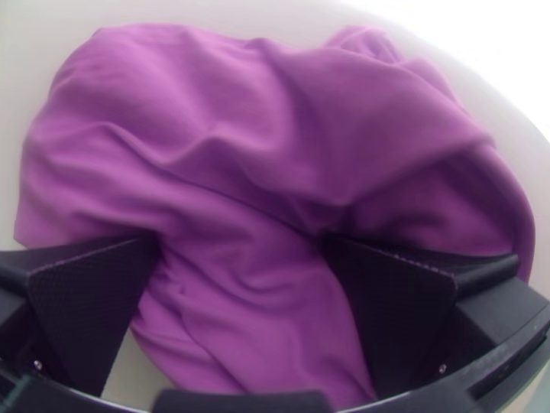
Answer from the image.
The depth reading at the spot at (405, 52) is 11.1 cm.
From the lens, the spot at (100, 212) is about 7.6 cm away.
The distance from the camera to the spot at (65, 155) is 7.3 cm.
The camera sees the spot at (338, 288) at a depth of 9.3 cm.
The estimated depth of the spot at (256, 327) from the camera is 8.7 cm.
